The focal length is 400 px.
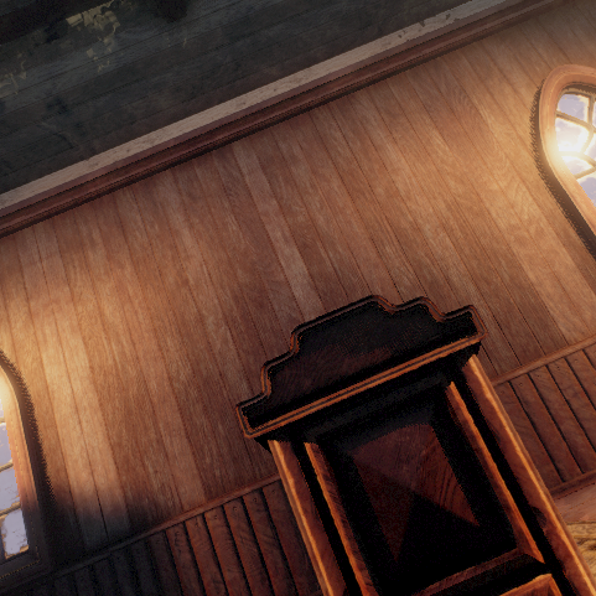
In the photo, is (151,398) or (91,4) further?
(91,4)

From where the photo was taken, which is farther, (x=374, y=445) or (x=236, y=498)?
(x=236, y=498)

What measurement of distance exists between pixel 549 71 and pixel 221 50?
320cm

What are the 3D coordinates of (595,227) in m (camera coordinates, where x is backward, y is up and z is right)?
(-3.13, 0.57, 2.39)

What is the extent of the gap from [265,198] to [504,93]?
2408mm

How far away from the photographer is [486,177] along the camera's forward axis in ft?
11.3

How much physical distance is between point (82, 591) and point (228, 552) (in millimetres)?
1108

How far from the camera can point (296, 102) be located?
3.81 meters

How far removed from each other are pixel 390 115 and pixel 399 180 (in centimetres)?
68

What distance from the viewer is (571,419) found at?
2806mm

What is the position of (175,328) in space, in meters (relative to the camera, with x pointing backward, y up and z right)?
(-3.39, -0.26, -1.04)

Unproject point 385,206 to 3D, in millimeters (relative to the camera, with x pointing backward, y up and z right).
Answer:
(-3476, 801, 774)

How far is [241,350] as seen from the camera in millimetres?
3273

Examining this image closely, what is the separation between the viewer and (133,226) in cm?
371

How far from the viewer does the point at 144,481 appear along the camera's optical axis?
307 centimetres

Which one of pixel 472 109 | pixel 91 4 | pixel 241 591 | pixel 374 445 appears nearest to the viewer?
pixel 374 445

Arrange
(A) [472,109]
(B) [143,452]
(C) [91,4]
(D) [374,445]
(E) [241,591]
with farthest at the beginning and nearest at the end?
(C) [91,4] > (A) [472,109] > (B) [143,452] > (E) [241,591] > (D) [374,445]

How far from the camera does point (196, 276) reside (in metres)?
3.50

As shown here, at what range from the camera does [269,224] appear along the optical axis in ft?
11.7

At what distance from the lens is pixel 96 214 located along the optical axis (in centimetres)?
378

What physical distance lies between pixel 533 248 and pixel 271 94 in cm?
273

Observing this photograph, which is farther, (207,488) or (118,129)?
(118,129)

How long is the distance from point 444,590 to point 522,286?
9.14 feet
